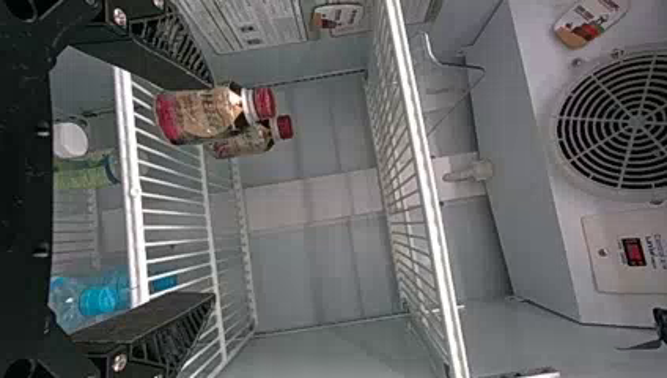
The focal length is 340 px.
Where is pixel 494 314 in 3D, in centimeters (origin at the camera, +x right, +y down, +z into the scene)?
(24.8, 20.2, 54.1)

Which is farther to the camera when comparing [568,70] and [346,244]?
[346,244]

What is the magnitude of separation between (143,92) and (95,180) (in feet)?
0.65

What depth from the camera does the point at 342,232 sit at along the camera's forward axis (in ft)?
2.20

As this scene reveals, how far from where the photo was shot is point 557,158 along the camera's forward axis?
17.68 inches

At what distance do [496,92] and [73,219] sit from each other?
775 mm

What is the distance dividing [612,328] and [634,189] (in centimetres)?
17.2

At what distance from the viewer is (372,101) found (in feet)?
2.15

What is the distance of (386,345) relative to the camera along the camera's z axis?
1.582 ft

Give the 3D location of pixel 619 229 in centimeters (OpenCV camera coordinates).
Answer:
(34.3, 5.1, 41.5)

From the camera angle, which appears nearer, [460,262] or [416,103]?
[416,103]

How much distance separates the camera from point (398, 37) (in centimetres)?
33.7

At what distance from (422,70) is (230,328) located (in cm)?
60.5

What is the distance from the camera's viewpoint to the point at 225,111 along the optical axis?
0.38m

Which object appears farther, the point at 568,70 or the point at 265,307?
the point at 265,307

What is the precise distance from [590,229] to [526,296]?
7.71 inches

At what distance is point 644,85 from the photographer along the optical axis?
0.39 metres

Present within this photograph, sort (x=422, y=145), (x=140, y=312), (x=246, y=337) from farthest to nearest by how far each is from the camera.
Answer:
(x=246, y=337) → (x=422, y=145) → (x=140, y=312)

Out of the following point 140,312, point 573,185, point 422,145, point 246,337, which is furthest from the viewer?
point 246,337

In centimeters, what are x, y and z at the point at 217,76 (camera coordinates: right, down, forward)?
(-21.7, -19.9, 61.1)

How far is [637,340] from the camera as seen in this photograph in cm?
37.7

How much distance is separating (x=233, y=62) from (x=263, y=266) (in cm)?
38.0

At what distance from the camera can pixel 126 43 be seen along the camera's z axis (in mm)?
126
